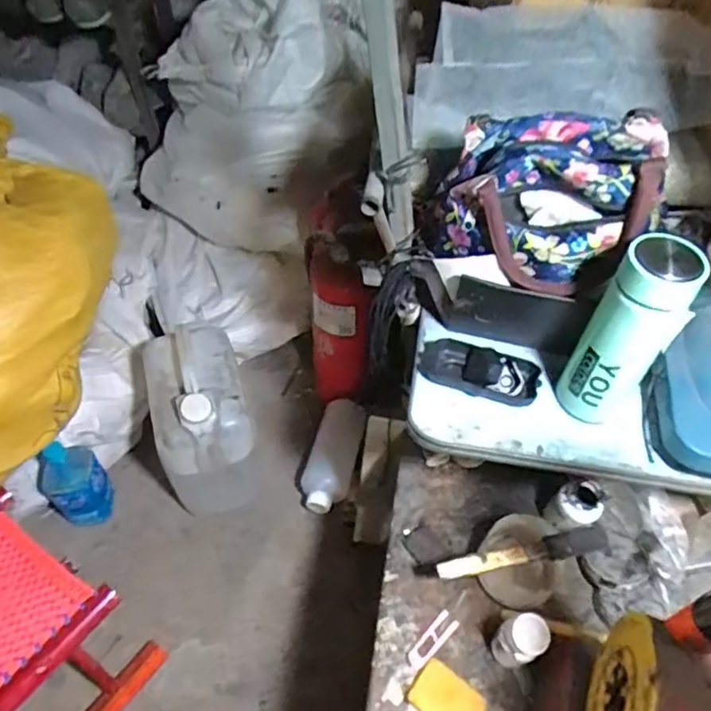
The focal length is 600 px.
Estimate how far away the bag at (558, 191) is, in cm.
57.0
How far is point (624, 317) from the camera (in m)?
0.520
